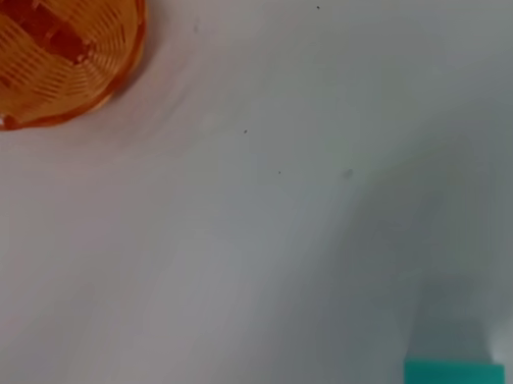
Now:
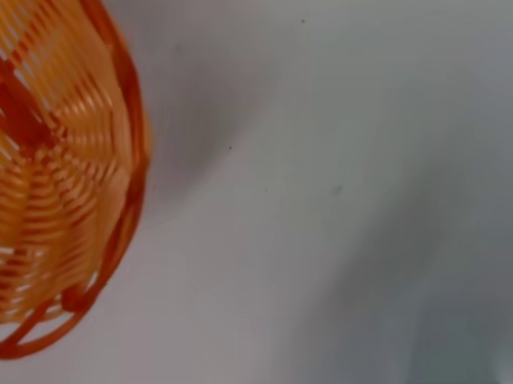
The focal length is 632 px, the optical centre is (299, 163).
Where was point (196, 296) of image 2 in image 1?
[208, 269]
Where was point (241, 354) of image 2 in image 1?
[250, 324]
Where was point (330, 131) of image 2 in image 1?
[339, 118]
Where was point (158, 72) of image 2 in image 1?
[175, 55]
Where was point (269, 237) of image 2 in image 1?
[279, 216]
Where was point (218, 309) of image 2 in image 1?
[229, 281]
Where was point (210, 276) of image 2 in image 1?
[222, 250]
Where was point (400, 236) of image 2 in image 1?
[402, 218]
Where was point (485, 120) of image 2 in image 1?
[485, 112]
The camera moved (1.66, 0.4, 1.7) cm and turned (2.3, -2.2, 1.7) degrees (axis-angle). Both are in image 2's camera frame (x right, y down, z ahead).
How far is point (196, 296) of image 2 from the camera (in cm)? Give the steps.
In image 1: (208, 269)
Lens distortion: small
Without the rotation = (208, 269) rotated by (-2.3, 2.2, -1.7) degrees = (236, 297)
Shift in x = 236 − 196 = 40 px
Pixels from centre = 236 − 299 = -63 px
Depth = (focal length × move right − pixels from centre × move ahead) ÷ shift = (632 × 1.66 − (-63) × 1.7) ÷ 40 = (1049.12 − (-107.1)) ÷ 40 = 1156.22 ÷ 40 = 28.9 cm
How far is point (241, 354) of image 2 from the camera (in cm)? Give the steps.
In image 1: (250, 324)
Lens distortion: small
Without the rotation = (250, 324) rotated by (-2.3, 2.2, -1.7) degrees = (279, 352)
Shift in x = 279 − 241 = 38 px
Pixels from centre = 279 − 299 = -20 px
Depth = (focal length × move right − pixels from centre × move ahead) ÷ shift = (632 × 1.66 − (-20) × 1.7) ÷ 38 = (1049.12 − (-34)) ÷ 38 = 1083.12 ÷ 38 = 28.5 cm
